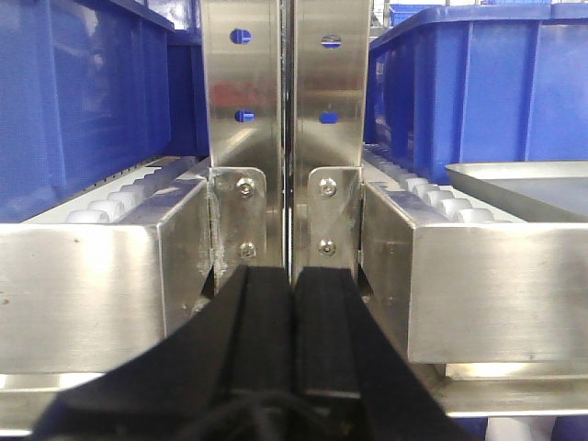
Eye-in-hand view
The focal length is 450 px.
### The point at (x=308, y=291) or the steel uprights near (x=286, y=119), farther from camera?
It's the steel uprights near (x=286, y=119).

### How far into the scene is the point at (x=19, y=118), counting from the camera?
Looks like 30.4 centimeters.

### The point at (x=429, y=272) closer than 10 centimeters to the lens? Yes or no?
no

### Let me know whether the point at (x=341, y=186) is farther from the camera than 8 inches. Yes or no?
yes

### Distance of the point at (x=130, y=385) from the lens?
6.5 centimeters, roughly.

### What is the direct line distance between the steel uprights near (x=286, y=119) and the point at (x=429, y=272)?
It's about 15.2 centimeters.

